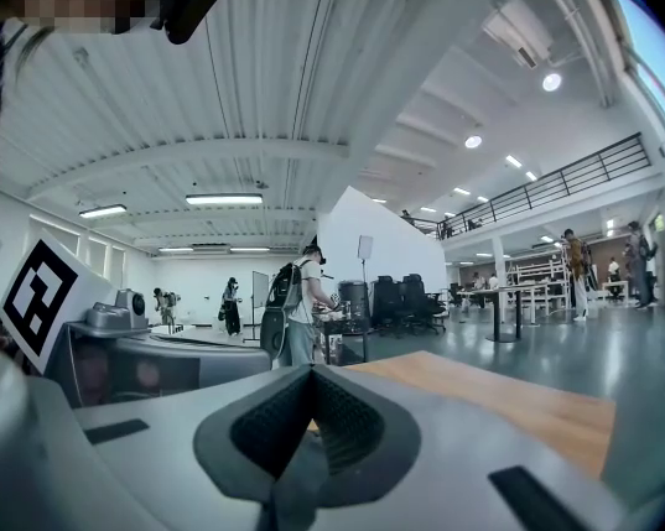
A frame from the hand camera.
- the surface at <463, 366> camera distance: 0.77m
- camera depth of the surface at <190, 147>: 1.65m
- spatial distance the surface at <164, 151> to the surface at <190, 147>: 0.36m
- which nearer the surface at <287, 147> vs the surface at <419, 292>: the surface at <287, 147>
